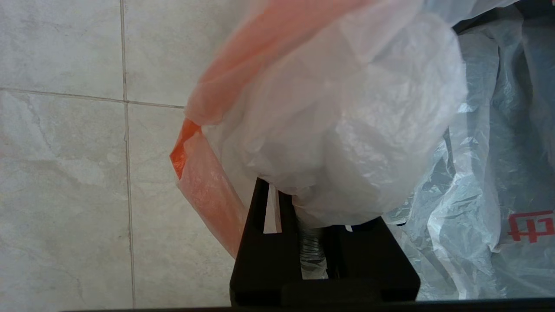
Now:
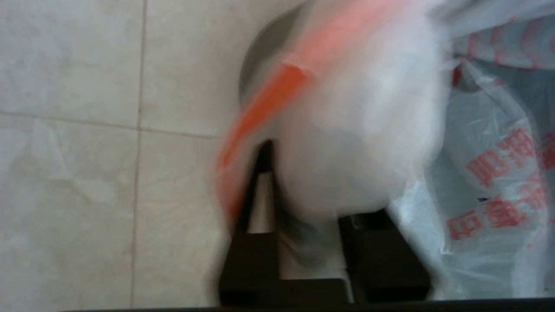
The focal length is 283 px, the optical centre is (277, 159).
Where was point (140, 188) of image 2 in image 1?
[131, 167]
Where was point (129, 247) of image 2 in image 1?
[125, 231]
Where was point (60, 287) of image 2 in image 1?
[55, 273]
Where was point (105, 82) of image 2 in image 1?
[81, 47]
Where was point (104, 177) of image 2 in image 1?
[91, 157]
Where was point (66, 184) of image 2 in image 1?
[49, 165]
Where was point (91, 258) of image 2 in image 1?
[86, 244]
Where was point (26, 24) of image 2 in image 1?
out of view
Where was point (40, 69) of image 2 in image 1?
[0, 31]
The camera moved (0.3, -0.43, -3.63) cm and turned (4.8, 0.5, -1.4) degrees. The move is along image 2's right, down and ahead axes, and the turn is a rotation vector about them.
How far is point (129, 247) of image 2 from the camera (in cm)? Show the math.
In image 1: (125, 231)
Lens distortion: small
Without the rotation = (125, 231) rotated by (-4.8, -0.5, 1.4) degrees = (116, 253)
Shift in x = 116 - 129 = -13 px
Pixels from centre = 116 - 277 = -161 px
Depth = (focal length * move right - pixels from centre * move ahead) / shift = (283 * 0.3 - (-161) * (-3.63)) / (-13) = (84.9 - 584.43) / (-13) = -499.53 / (-13) = 38.4 cm
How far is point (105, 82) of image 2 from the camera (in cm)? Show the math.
In image 1: (81, 47)
Lens distortion: small
Without the rotation = (81, 47) rotated by (-4.8, -0.5, 1.4) degrees = (86, 68)
Shift in x = 86 - 105 = -19 px
Pixels from centre = 86 - 277 = -191 px
Depth = (focal length * move right - pixels from centre * move ahead) / shift = (283 * 0.3 - (-191) * (-3.63)) / (-19) = (84.9 - 693.33) / (-19) = -608.43 / (-19) = 32.0 cm
